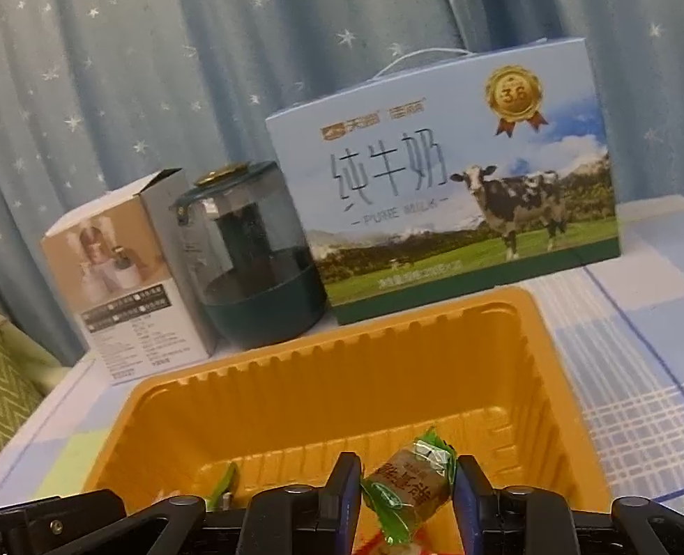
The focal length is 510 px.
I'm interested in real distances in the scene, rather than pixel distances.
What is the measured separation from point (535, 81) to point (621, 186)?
273 mm

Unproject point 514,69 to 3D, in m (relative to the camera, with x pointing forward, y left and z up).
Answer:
(0.388, -0.135, 0.175)

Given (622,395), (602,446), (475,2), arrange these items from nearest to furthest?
(602,446) → (622,395) → (475,2)

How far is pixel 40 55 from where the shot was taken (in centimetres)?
85.0

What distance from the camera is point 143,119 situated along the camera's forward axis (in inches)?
33.20

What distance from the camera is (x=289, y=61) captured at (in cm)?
71.4

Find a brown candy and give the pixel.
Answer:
[411,485]

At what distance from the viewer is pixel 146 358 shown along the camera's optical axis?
1.737 ft

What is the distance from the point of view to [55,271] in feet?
1.634

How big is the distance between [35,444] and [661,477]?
0.575 m

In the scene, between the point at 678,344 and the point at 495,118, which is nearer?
the point at 678,344

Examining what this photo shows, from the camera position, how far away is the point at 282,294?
47.6cm

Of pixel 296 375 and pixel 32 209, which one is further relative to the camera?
pixel 32 209

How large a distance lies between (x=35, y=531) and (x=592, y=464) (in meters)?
0.199

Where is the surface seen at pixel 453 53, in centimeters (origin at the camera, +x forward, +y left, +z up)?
(54.4, -11.8, 25.7)

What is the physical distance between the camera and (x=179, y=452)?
1.118 feet

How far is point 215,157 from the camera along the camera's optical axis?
31.89 inches

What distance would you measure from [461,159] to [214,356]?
308 mm
